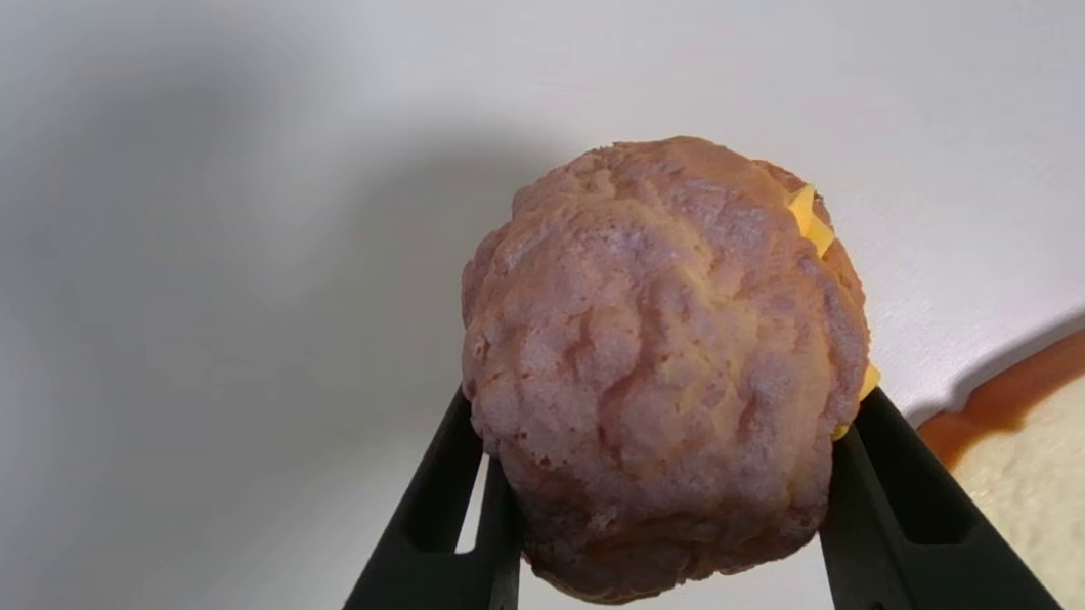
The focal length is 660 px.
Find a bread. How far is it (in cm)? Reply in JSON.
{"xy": [666, 330], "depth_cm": 8.0}
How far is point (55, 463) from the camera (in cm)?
22.0
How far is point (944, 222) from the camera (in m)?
0.20
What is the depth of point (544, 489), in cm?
8.4
